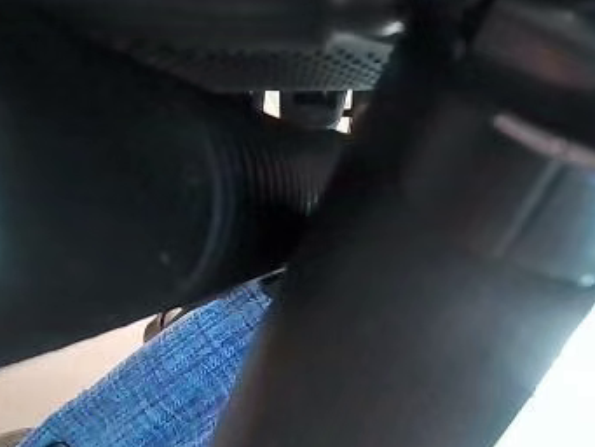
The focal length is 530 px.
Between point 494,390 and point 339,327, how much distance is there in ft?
0.069

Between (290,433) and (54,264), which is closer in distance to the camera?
(54,264)

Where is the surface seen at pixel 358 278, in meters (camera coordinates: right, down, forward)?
(0.008, 0.007, 0.070)

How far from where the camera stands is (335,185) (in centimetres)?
7.5

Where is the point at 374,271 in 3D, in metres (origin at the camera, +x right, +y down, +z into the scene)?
(0.010, 0.006, 0.069)

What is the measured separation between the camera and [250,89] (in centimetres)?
8.7

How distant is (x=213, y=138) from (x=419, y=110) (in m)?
0.027

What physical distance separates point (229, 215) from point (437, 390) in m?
0.036

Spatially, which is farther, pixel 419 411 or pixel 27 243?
pixel 419 411

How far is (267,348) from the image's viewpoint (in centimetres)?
8.0

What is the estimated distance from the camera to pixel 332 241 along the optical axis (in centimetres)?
7.3

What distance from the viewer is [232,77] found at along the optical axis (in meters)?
0.080

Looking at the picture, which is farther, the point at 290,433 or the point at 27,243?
the point at 290,433

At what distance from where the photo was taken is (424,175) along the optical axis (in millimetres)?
64

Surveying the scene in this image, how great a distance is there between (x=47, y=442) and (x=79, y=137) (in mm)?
226

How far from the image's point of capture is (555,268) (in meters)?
0.063

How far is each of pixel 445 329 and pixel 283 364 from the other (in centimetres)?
2.4

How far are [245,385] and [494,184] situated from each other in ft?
0.158

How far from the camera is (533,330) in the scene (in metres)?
0.066

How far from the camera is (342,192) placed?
74 mm

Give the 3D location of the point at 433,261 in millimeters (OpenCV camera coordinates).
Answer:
(17, 5, 66)
